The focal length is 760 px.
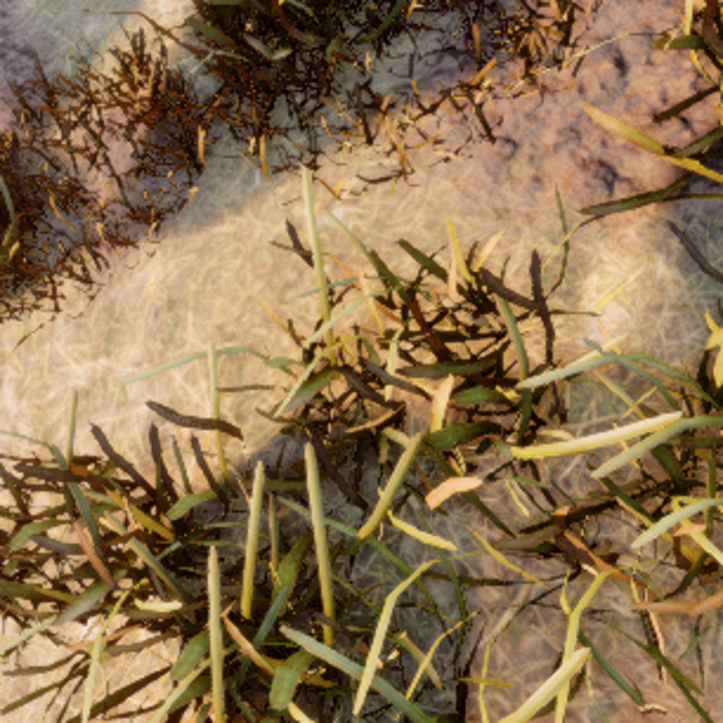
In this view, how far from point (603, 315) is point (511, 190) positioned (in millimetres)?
907

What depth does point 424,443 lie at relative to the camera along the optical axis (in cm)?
347

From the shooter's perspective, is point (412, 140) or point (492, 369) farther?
point (412, 140)

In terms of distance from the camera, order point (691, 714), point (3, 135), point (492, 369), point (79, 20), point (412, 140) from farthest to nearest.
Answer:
point (79, 20), point (3, 135), point (412, 140), point (492, 369), point (691, 714)

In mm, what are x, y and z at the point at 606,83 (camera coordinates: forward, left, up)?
(4506, -1351, 1611)

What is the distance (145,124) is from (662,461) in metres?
4.36

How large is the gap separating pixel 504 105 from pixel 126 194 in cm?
288

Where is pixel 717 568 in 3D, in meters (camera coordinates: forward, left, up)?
(3.55, -1.38, -0.80)

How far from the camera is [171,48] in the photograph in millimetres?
6050

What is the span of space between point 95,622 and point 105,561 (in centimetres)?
36

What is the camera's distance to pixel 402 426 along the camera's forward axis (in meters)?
4.12

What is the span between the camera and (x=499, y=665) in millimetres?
3760

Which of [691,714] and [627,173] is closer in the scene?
[691,714]

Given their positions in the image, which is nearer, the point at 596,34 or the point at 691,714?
the point at 691,714

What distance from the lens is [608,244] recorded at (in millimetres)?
4212

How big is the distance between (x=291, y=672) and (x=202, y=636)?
21.4 inches

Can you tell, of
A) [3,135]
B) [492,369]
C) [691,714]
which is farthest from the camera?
[3,135]

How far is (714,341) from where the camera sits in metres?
3.41

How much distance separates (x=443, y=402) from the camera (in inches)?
136

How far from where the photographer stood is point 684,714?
3.50m

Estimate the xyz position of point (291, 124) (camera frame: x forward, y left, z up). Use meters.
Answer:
(5.27, 0.51, 1.72)

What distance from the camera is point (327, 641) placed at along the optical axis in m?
3.67

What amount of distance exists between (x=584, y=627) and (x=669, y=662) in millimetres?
483
